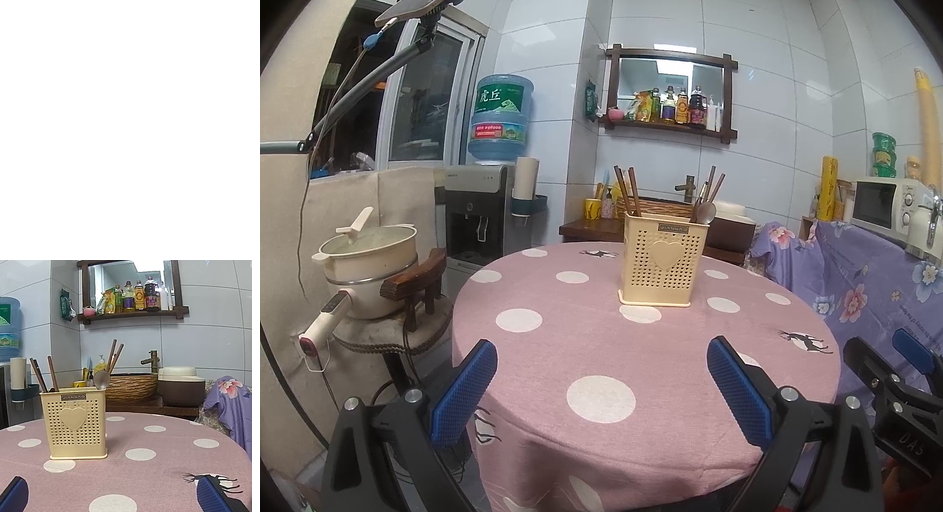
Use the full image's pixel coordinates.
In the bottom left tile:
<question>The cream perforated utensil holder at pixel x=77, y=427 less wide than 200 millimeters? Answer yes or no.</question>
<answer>yes</answer>
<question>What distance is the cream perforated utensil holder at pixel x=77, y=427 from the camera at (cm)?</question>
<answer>45.0 centimeters</answer>
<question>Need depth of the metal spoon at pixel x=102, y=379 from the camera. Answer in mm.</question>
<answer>439 millimeters</answer>
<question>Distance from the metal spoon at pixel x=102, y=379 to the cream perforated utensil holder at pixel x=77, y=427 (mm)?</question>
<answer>115 millimeters</answer>
